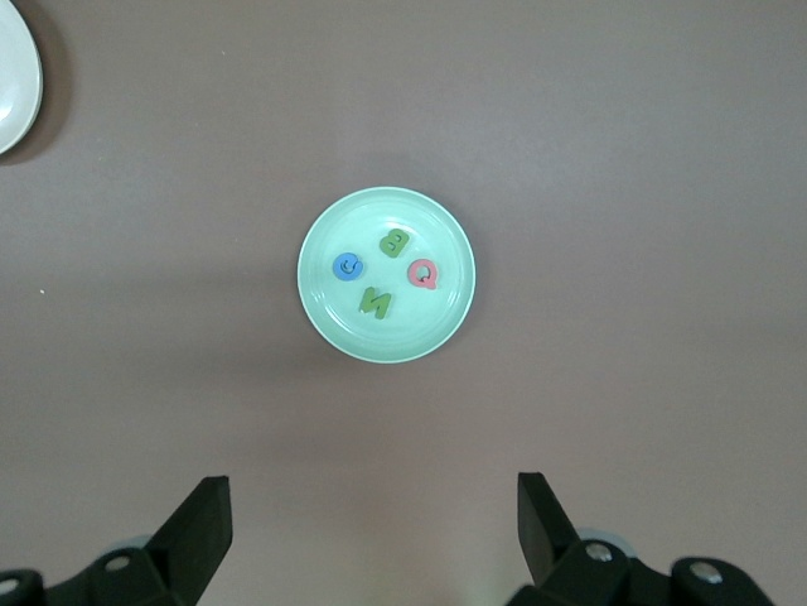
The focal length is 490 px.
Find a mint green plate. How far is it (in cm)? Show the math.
Position in the image: (385, 268)
Edges: (298, 275), (474, 275)
Apparent size = 474 - 298 = 176 px
Real size ≈ 19.7 cm
Distance from the camera = focal length * real size / apparent size = 490 * 19.7 / 176 = 54.8 cm
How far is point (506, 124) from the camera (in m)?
0.535
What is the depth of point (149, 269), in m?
0.571
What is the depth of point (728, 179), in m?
0.543
